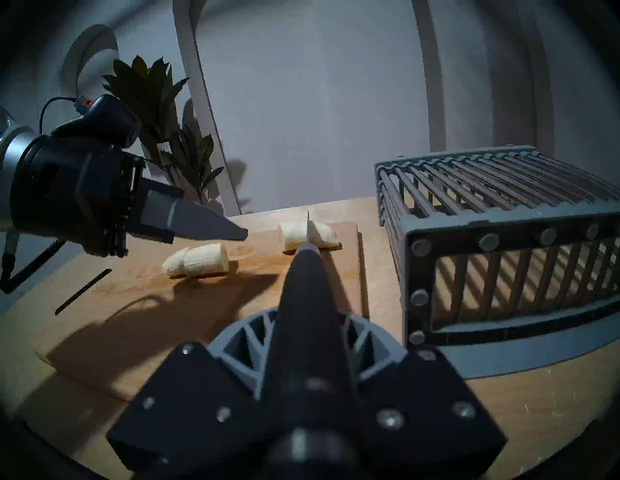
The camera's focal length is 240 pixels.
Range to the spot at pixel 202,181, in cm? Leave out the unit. 147.1
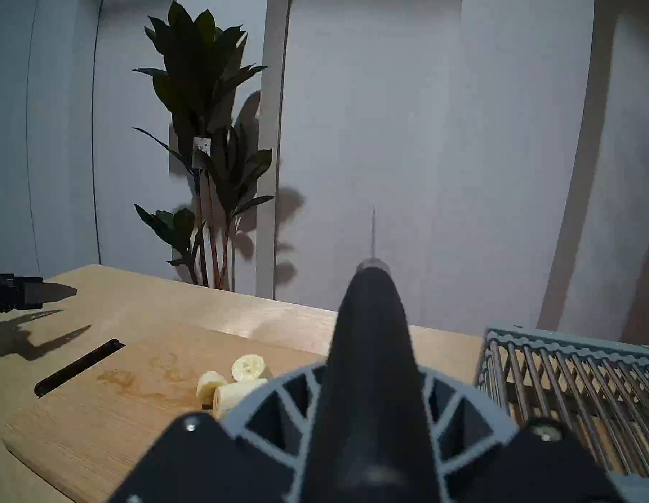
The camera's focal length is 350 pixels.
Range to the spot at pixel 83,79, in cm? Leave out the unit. 199.0
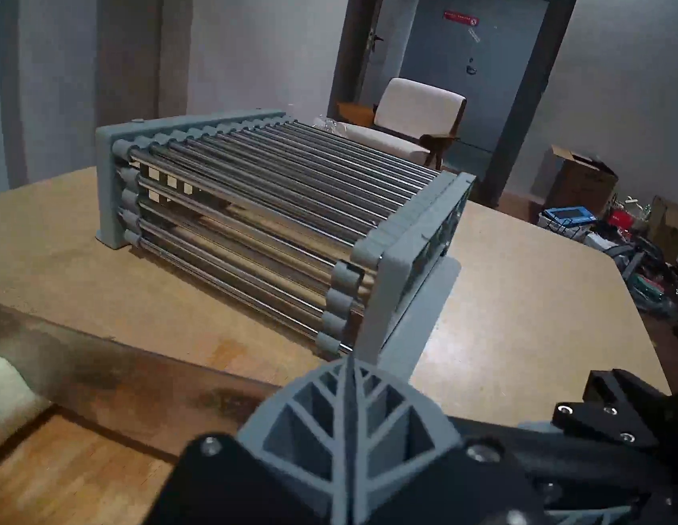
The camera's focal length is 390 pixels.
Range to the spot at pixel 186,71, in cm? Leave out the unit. 160.2
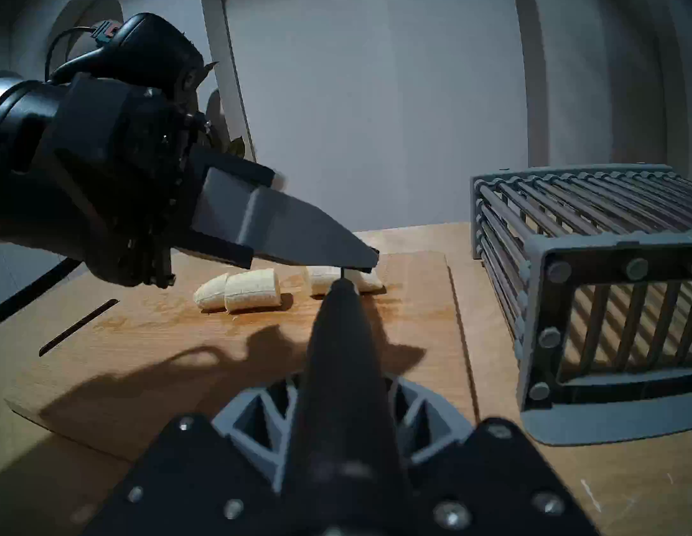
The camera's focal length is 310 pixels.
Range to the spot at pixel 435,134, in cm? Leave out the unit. 126.5
